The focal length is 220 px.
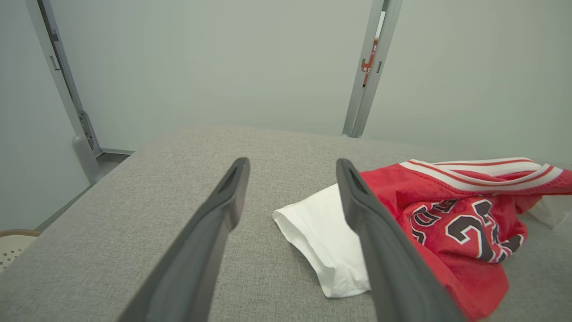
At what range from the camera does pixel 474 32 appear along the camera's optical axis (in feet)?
2.010

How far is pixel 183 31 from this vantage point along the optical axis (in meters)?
0.648

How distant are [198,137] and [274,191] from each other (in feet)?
0.720

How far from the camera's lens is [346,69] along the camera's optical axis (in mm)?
685

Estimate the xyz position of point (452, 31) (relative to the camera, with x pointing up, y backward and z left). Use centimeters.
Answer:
(36.0, -61.6, -48.9)

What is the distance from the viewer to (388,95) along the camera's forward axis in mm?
719

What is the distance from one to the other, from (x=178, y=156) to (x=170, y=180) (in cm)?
6.6

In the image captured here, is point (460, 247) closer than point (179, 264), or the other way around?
point (179, 264)

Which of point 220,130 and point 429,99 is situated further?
point 429,99

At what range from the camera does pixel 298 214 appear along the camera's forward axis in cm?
23.7

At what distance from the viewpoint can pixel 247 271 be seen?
0.675 ft

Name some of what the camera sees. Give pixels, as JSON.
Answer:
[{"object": "wall posts", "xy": [62, 76]}]

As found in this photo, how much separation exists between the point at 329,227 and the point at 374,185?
8.5 cm

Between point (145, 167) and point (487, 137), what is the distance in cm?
106.3

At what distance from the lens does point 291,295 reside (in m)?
0.192

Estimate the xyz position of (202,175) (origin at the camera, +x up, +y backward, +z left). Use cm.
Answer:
(-3.1, -32.0, 12.2)

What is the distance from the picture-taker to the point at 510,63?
0.647 metres

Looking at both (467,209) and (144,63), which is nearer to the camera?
(467,209)
